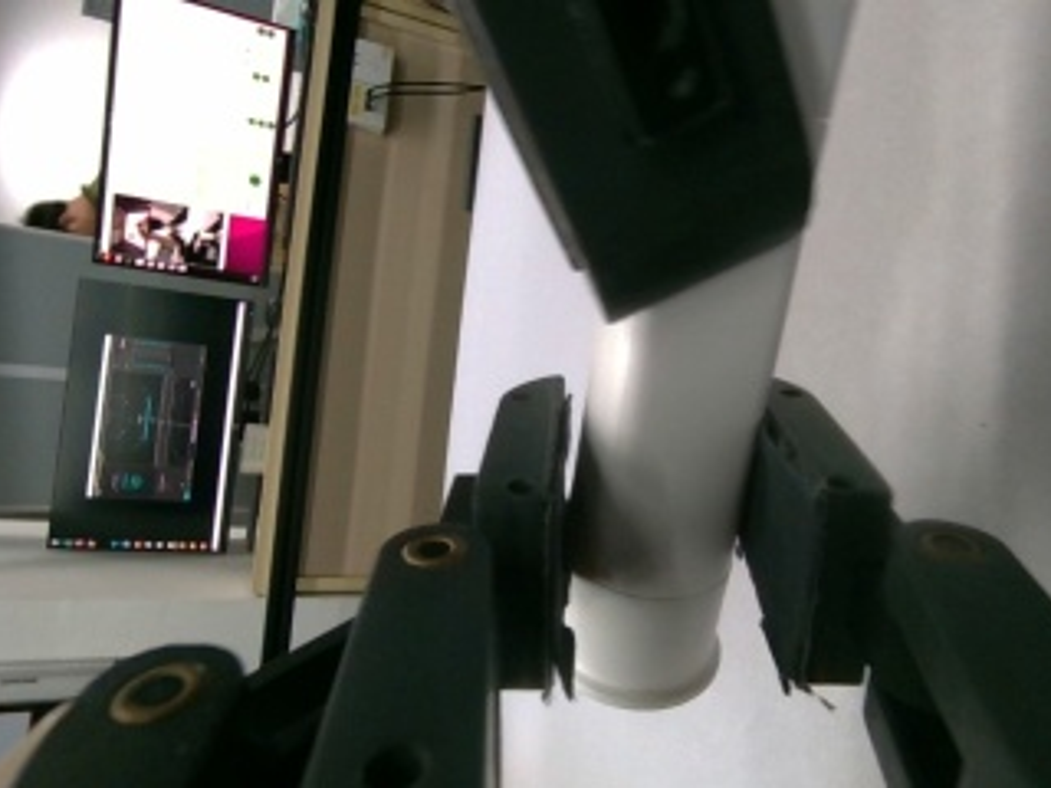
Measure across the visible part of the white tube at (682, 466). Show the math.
Physical size ≈ 2.0 cm
Opposite edges: (583, 447), (744, 479)
Size in the image = √((744 - 583)² + (479 - 447)²) = 164 px
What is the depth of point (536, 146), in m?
0.06
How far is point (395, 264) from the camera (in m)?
1.46
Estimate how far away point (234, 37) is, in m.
1.62
